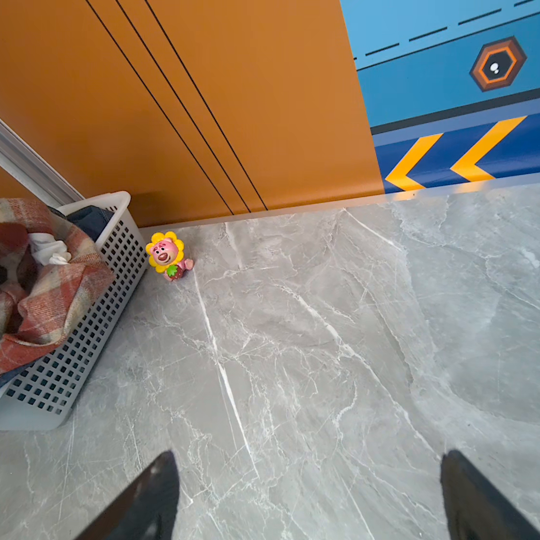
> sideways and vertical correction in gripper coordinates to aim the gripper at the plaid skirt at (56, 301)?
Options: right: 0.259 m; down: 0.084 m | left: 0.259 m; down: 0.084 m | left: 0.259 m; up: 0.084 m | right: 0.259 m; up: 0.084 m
left: 0.259 m; down: 0.084 m
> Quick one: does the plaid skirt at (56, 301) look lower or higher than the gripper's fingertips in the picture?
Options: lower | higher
higher
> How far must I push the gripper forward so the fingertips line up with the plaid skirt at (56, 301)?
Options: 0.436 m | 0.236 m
0.236 m
